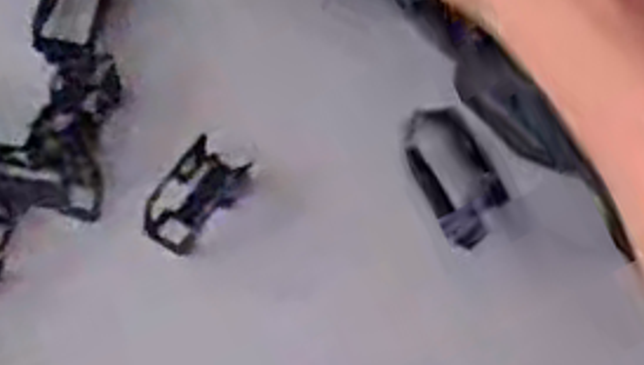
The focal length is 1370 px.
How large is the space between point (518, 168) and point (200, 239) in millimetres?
102

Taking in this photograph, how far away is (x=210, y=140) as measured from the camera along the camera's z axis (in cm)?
45.5

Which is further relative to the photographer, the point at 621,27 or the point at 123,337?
the point at 123,337

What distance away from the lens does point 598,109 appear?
1.224 ft

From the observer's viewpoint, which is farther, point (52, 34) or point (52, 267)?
point (52, 34)

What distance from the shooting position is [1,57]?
45.8cm

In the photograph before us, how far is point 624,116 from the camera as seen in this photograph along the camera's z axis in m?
0.37

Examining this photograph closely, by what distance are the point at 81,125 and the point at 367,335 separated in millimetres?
116

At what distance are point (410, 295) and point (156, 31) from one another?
130 millimetres

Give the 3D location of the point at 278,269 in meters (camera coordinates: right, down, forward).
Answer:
(-0.014, 0.028, 0.434)

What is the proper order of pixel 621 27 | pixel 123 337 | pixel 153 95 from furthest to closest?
pixel 153 95 → pixel 123 337 → pixel 621 27

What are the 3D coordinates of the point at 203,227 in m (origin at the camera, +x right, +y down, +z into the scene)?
(-0.038, 0.014, 0.438)

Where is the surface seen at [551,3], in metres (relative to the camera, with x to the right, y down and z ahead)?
(0.061, -0.048, 0.382)

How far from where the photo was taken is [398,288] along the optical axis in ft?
1.42

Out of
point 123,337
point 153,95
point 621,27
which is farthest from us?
point 153,95

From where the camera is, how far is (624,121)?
0.37 meters

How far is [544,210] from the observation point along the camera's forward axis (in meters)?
0.43

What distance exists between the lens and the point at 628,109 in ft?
1.20

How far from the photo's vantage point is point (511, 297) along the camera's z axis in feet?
1.40

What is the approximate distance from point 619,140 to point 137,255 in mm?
152

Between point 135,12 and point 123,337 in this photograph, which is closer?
point 123,337

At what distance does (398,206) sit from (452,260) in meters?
0.03

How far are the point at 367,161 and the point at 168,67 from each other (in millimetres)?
77
